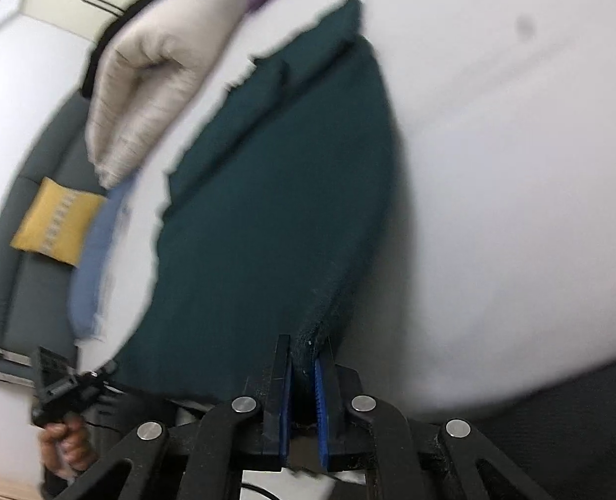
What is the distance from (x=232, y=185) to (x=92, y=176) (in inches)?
58.20

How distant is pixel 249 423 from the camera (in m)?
0.070

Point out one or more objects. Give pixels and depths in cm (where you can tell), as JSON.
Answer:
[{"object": "grey sofa", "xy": [8, 295]}, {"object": "blue cloth", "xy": [92, 265], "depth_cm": 96.2}, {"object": "beige padded garment", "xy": [147, 92], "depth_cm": 87.7}, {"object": "yellow cushion", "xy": [55, 223], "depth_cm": 104.5}]

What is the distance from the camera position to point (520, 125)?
0.445ft

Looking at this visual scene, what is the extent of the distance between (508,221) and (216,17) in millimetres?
1055

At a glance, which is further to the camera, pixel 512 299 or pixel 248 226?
pixel 248 226

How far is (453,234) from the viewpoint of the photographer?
0.156 m

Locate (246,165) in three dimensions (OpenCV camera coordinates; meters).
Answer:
(-0.073, -0.101, 0.350)

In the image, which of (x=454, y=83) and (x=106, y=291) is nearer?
(x=454, y=83)

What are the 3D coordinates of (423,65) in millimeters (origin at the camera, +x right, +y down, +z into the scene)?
(93, -150, 202)

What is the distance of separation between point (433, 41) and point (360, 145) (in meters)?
0.122

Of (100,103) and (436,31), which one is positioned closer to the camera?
(436,31)

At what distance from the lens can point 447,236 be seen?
0.158 metres

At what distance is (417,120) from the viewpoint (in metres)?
0.194

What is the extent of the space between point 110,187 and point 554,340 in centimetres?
158.6

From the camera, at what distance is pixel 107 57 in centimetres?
69.5

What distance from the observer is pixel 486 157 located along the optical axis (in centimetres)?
15.2

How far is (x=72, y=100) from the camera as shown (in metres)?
1.361
